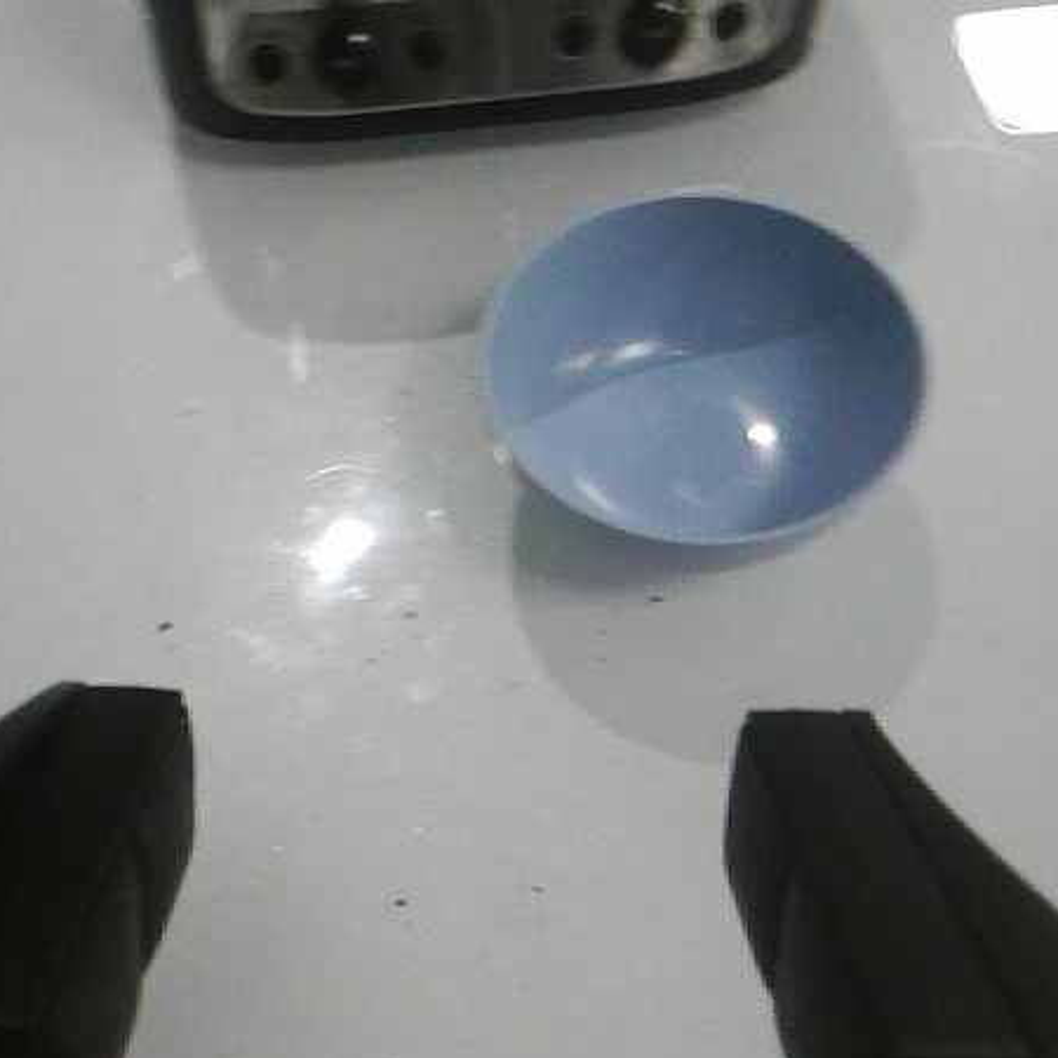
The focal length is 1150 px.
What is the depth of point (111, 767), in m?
0.098
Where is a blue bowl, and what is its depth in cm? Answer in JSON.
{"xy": [704, 365], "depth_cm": 40.8}
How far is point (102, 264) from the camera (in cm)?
46.1
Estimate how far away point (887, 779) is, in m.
0.098
